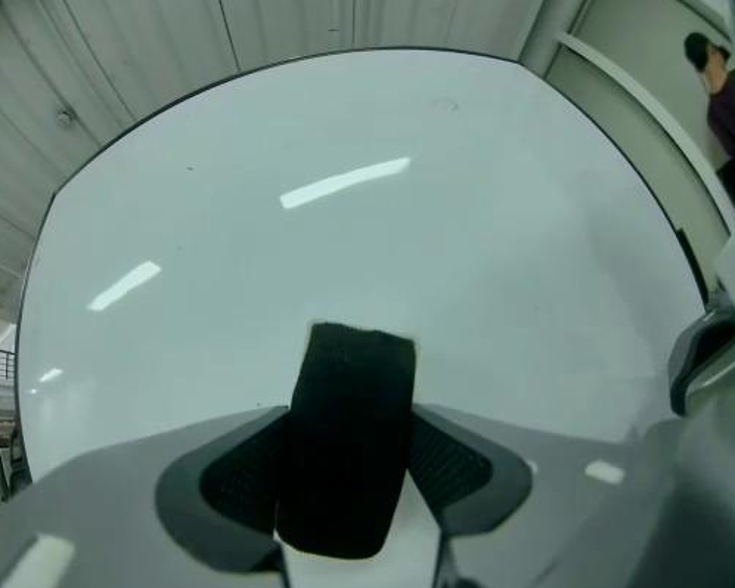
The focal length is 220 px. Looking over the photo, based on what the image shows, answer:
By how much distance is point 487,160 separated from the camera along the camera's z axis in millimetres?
186

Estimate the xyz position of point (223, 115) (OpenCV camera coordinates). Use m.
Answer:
(-0.175, -0.225, 0.203)

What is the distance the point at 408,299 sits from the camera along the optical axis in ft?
0.455

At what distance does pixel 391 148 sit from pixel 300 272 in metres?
0.141

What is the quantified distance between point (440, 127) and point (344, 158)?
113mm

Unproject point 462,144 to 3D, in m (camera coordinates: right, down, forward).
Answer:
(0.096, -0.149, 0.191)

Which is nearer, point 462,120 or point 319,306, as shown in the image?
point 319,306

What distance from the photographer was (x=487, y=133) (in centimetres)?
20.3

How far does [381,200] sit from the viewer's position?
16.1 cm

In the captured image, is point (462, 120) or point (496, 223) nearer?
point (496, 223)

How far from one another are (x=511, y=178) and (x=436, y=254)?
0.128 m

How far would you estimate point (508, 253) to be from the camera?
0.501ft

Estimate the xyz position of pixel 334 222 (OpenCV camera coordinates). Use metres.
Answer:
(-0.023, -0.051, 0.154)

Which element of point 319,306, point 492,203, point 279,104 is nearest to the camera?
point 319,306

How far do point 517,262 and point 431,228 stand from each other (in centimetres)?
7.1

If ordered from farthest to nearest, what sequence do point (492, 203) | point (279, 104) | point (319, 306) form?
point (279, 104) > point (492, 203) > point (319, 306)

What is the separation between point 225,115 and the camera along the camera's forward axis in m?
0.203

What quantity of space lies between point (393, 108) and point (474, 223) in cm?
16.5

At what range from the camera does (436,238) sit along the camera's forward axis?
152mm

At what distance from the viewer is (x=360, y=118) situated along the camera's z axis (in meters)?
0.196

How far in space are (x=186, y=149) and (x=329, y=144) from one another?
0.567ft

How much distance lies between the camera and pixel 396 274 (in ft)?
0.469

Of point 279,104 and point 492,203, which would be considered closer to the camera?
point 492,203
